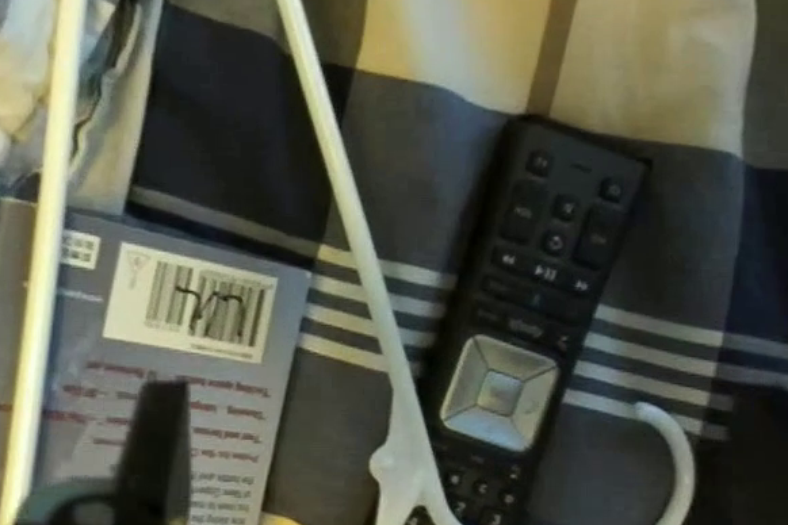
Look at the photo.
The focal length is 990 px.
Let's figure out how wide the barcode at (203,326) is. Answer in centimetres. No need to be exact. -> About 2 centimetres.
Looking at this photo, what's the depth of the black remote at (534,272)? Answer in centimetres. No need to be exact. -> About 33 centimetres.
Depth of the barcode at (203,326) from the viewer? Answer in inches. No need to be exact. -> About 12 inches.
